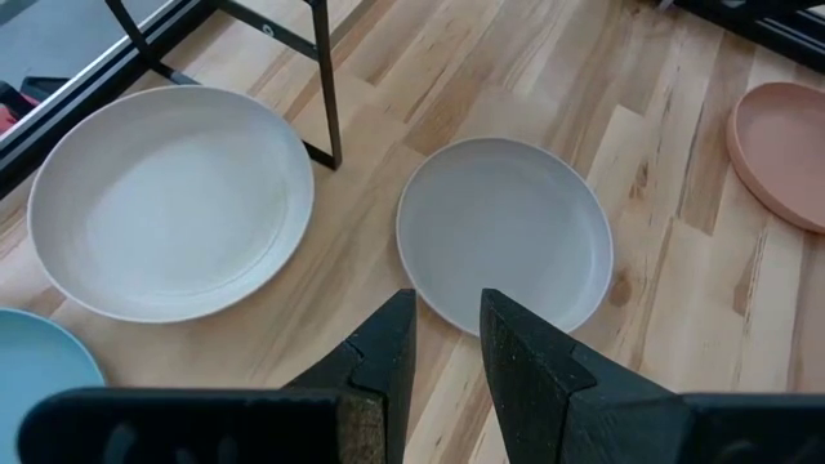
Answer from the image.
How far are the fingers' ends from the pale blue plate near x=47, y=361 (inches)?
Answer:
12.4 in
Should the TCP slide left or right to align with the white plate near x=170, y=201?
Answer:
left
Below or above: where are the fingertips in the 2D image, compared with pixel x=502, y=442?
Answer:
above
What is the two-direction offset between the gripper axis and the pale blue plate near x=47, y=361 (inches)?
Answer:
left by 10.1 in / down by 4.7 in
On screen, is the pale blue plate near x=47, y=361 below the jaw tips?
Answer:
yes
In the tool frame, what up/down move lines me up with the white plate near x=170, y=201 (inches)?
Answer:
down by 1.4 in
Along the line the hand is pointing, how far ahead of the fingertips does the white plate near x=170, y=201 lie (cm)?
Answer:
23.3 cm
